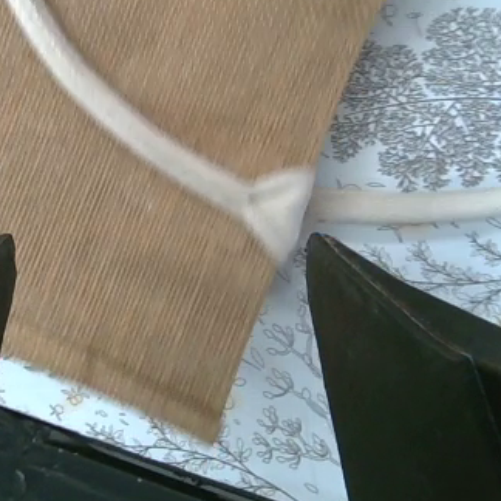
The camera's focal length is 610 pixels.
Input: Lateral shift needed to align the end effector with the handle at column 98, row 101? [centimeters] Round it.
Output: Roughly 2cm left.
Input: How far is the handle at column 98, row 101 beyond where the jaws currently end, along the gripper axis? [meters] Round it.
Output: That'd be 0.08m.
